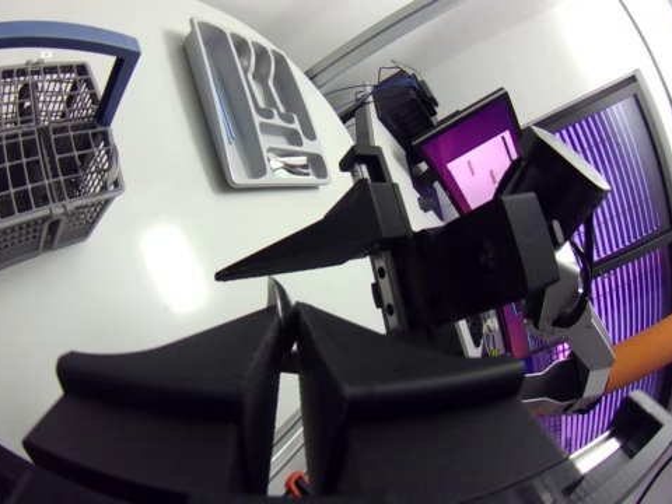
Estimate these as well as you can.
The distance from the camera to the surface at 223,132 comes out to 427 mm.
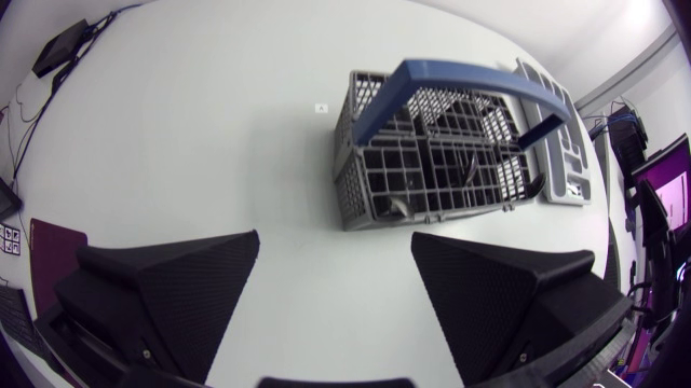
The distance from the camera to the basket located at 433,171 comes out to 202 mm.
